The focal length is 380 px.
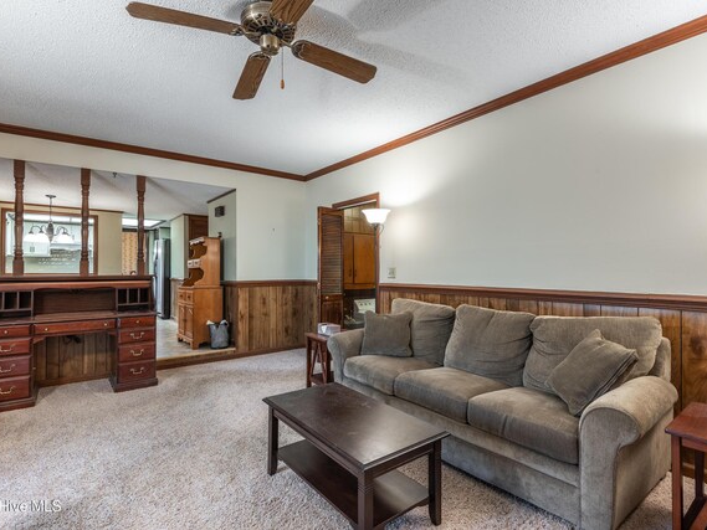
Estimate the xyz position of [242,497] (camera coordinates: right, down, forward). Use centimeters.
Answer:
(-58, 121, 198)

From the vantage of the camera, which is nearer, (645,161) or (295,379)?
(645,161)

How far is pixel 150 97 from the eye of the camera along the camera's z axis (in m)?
3.03

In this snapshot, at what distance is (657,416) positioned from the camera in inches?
70.6

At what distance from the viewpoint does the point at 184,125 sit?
366cm

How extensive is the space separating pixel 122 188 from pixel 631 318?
5.72 m

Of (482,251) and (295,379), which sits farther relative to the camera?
(295,379)

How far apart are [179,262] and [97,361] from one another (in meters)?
3.82

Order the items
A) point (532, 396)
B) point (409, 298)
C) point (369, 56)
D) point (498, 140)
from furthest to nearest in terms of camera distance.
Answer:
point (409, 298), point (498, 140), point (369, 56), point (532, 396)

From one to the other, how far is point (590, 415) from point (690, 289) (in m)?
1.17

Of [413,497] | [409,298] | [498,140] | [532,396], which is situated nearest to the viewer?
[413,497]

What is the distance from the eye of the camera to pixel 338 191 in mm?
5001

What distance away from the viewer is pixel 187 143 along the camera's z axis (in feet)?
13.7

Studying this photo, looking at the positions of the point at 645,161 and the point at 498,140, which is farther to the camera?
the point at 498,140

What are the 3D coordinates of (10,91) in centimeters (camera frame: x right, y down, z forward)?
(-263, -134, 288)

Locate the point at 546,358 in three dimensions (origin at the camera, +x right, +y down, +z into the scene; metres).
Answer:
(1.17, 0.57, 2.34)

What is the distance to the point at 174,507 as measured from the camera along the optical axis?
1902 millimetres

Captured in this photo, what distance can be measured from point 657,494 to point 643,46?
258cm

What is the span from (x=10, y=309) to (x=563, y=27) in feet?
16.2

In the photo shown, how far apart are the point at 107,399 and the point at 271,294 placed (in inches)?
91.7

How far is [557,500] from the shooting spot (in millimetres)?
1803

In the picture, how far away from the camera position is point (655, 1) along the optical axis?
2.04 meters

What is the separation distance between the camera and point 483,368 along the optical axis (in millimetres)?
2611
